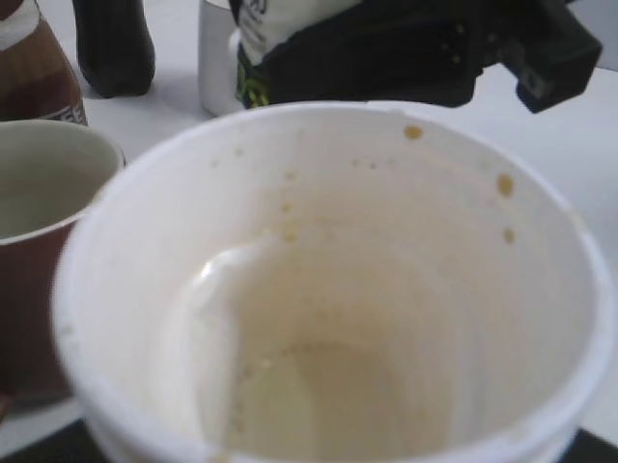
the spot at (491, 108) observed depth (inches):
17.7
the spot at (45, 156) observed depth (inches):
8.0
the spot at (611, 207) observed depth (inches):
13.2
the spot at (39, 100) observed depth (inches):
9.5
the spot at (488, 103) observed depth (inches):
18.0
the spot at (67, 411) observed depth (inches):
7.4
